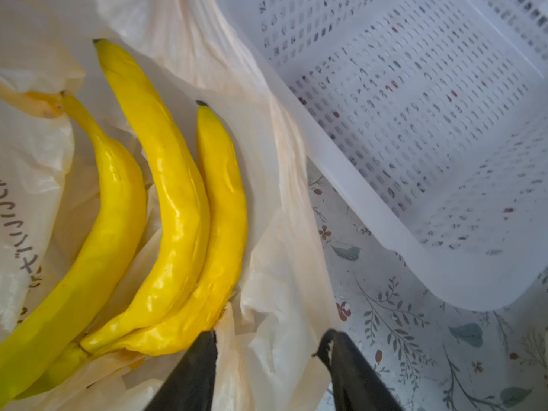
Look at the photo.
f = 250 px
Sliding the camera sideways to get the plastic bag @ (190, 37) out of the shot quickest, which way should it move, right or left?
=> Right
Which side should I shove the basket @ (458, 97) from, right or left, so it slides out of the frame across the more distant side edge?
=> Right
